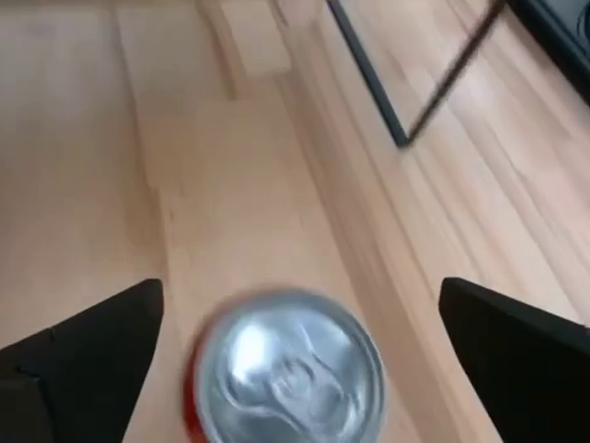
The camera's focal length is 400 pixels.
What's the depth to point column 118, row 80 (millimetres)?
Answer: The camera is 302 mm from point column 118, row 80.
Could you check if point column 86, row 336 is closer to the camera than 30 mm? True or false?
Answer: False
Depth estimate for point column 452, row 420, please. In millimetres, please.
Answer: Approximately 231 mm.
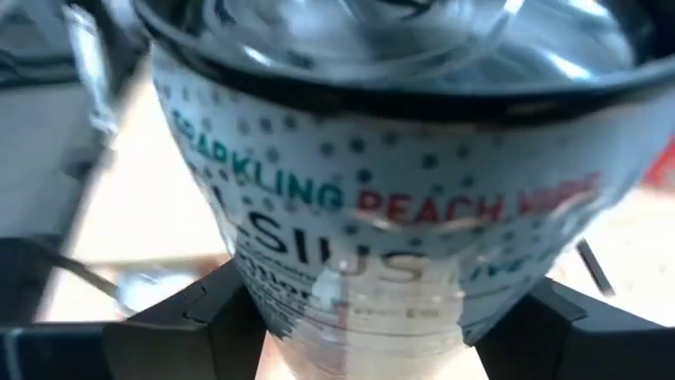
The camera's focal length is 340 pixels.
What's the depth to point column 259, row 344 (millimetres)?
Answer: The camera is 87 mm from point column 259, row 344.
Could you check if point column 277, row 296 is closer to the camera than 30 mm? True or false?
Answer: False
Depth estimate for point column 91, row 100, please. In millimetres, please.
Answer: Approximately 455 mm.
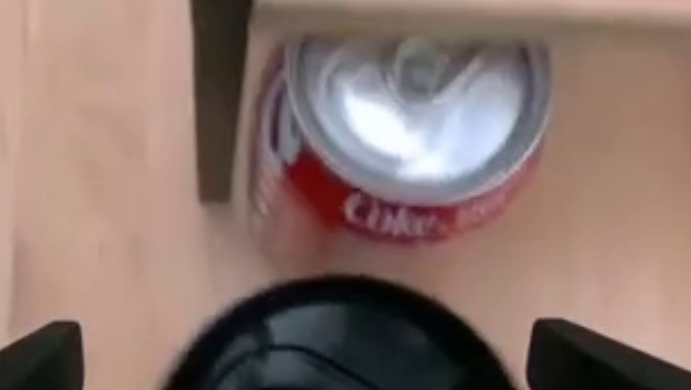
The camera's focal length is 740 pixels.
What's the depth to point column 601, row 26 (millimetres)?
Answer: The camera is 136 mm from point column 601, row 26.
Could you check if point column 195, row 250 is closer to the camera than 400 mm? True or false?
Answer: True
Depth estimate for point column 241, row 250, please. In millimetres, please.
Answer: Approximately 258 mm.
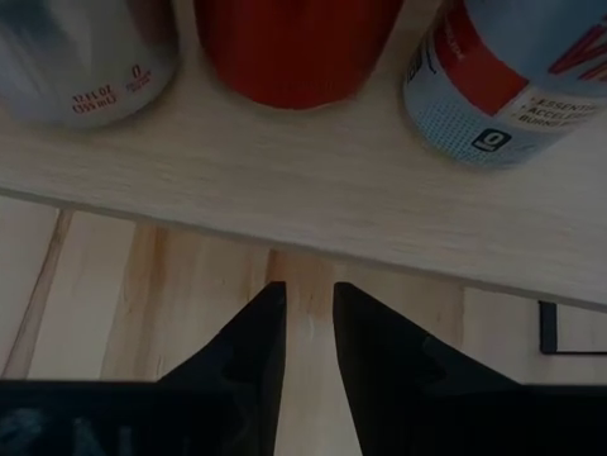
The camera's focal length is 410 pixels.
What's the depth to point column 306, row 69 (millimetres)?
Answer: The camera is 118 mm from point column 306, row 69.
Could you check if point column 377, row 131 is closer to the camera than 300 mm? True or false?
Answer: True
Depth estimate for point column 292, row 127, please. In millimetres, please.
Answer: Approximately 147 mm.
